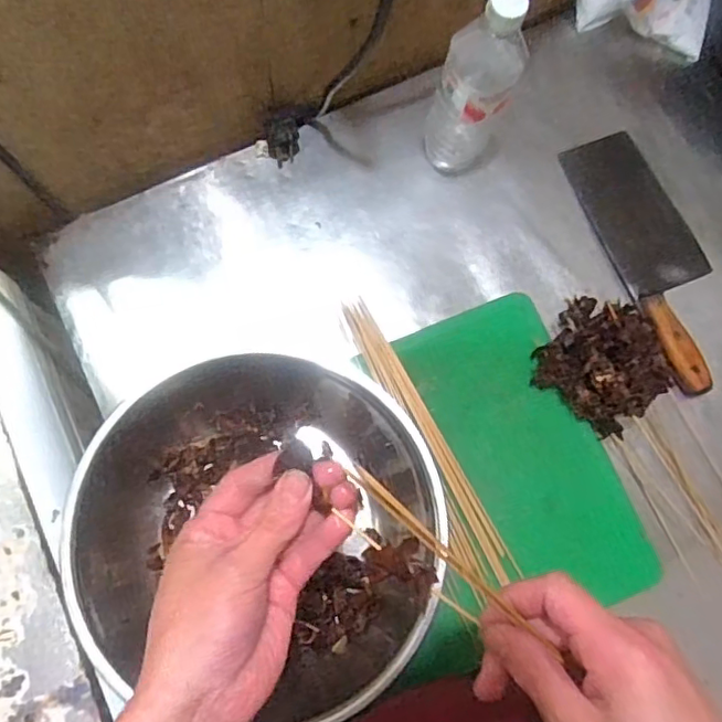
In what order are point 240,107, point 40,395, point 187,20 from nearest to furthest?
point 187,20, point 40,395, point 240,107

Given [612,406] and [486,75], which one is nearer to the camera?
[486,75]

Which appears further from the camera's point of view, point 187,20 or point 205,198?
point 205,198

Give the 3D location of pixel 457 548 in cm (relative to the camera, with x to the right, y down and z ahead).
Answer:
(9.4, 18.3, 62.4)

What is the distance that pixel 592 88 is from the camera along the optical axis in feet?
2.524

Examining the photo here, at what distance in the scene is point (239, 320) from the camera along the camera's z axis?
700mm

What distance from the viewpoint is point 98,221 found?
0.703 m

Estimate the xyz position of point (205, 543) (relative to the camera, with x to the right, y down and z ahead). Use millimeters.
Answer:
(-89, 104, 362)

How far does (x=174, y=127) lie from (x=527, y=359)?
1.446 feet

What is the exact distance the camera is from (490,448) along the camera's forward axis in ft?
2.134

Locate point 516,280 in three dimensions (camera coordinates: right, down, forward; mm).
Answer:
(174, -90, 709)

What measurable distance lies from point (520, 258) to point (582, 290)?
0.076 m

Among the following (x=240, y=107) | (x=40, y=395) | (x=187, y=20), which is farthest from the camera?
(x=240, y=107)

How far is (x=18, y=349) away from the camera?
0.596 m

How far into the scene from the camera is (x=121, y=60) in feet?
1.737

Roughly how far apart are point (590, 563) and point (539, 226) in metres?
0.366

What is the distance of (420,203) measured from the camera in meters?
0.726

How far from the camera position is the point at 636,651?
300mm

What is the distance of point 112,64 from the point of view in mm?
529

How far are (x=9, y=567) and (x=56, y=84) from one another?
41.6 centimetres

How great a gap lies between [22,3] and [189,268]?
30.5 cm

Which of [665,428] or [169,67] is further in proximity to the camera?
[665,428]

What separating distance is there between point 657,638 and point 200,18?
0.560 metres
